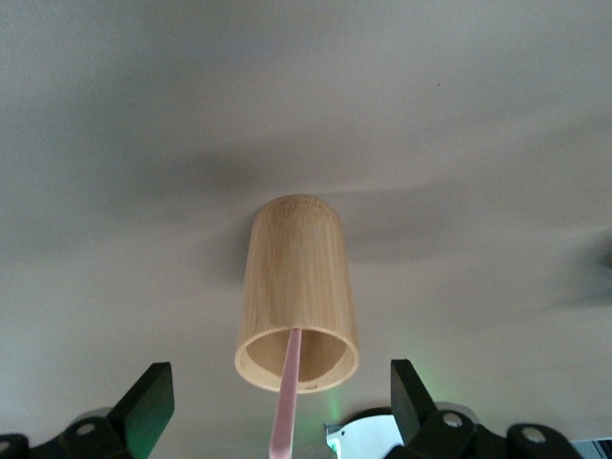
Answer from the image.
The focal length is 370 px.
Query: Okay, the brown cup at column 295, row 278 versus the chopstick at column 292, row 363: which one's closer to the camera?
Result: The chopstick.
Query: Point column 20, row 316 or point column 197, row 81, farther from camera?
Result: Point column 20, row 316.
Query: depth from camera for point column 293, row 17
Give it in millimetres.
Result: 217 millimetres.
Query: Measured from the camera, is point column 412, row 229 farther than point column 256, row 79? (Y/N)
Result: Y.
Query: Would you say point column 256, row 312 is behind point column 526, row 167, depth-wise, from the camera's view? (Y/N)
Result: N.
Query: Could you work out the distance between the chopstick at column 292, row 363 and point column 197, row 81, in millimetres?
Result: 184 millimetres.
